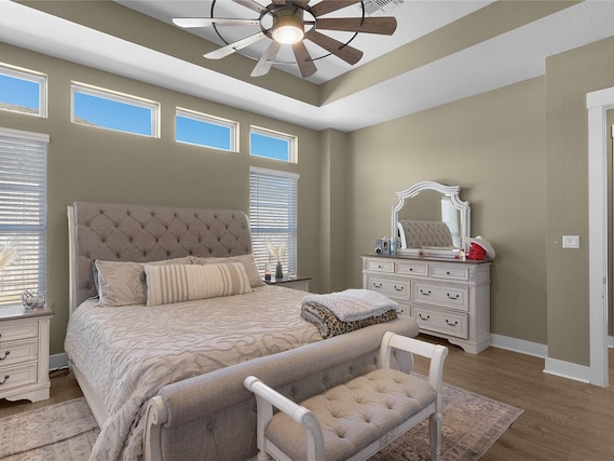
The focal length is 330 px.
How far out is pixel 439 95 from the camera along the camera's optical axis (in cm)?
401

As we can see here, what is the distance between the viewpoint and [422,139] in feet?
14.7

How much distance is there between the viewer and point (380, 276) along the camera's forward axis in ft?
14.6

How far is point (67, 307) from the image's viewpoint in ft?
9.94

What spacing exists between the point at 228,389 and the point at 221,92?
3439mm

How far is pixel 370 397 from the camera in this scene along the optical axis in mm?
1611

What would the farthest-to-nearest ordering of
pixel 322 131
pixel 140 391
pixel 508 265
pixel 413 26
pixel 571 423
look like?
pixel 322 131
pixel 508 265
pixel 413 26
pixel 571 423
pixel 140 391

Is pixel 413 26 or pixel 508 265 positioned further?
pixel 508 265

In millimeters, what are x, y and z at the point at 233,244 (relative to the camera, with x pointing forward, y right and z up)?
(3877, -872, -166)

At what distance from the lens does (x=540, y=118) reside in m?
3.55

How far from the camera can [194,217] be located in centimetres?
365

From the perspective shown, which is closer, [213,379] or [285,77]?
[213,379]

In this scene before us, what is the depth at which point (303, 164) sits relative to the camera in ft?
16.6

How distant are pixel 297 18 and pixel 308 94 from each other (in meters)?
2.48

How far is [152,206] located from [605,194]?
13.6ft

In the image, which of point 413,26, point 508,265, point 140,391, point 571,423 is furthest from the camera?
point 508,265

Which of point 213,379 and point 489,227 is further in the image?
point 489,227

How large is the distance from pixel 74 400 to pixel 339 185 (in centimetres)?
415

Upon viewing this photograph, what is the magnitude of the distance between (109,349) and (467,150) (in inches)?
163

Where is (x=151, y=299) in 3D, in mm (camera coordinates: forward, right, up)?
(2582, -1236, -548)

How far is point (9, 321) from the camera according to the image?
2.30m

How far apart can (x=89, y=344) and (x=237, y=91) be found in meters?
2.99

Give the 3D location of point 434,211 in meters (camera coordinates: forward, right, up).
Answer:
(4.31, 1.63, 0.25)
